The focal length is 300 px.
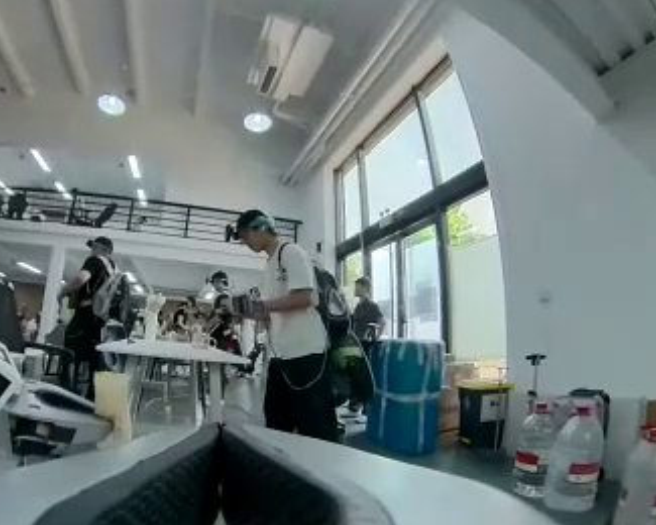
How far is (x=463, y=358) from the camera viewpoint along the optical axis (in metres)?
3.17

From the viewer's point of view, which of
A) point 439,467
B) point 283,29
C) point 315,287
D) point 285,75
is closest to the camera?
point 315,287

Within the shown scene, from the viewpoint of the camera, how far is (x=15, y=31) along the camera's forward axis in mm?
2839

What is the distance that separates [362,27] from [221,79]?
2.68 m

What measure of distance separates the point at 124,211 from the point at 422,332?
237.63 inches

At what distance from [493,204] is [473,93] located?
1172 mm

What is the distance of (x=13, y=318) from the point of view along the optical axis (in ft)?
3.42

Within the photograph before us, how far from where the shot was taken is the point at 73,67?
13.091 ft

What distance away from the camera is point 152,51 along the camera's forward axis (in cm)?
423.4

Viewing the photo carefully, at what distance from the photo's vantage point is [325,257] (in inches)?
212.80

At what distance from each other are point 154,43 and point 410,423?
6.41 meters

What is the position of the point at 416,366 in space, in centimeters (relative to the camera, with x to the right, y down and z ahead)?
(69.0, 76.2, 229.9)

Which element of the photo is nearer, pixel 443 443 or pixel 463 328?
pixel 443 443

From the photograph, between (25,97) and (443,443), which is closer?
(443,443)

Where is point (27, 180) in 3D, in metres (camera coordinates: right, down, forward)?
(-6.861, -2.148, 4.787)

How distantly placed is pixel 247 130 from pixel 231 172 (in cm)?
107.4

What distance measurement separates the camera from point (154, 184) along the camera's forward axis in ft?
18.70

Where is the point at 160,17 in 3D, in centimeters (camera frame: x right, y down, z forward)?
(-234.9, -405.8, 366.3)

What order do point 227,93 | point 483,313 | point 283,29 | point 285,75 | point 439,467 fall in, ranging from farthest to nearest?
point 227,93 → point 285,75 → point 283,29 → point 483,313 → point 439,467

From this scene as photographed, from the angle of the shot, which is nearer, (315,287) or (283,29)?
(315,287)

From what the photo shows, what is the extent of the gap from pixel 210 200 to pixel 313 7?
3902 millimetres

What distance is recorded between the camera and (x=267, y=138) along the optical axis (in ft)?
21.24

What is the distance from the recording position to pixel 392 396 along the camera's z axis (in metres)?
2.32
